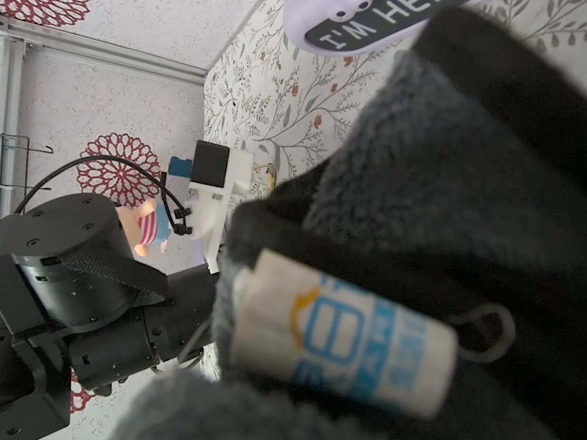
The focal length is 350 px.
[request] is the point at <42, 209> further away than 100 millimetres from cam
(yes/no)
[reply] yes
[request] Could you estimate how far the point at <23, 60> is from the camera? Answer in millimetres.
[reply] 667 millimetres
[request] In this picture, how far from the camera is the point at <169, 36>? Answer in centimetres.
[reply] 71.6 centimetres
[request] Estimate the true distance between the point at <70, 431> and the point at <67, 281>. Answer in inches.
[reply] 27.2 inches
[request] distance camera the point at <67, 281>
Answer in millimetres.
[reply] 191 millimetres
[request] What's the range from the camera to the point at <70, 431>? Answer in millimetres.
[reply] 692 millimetres
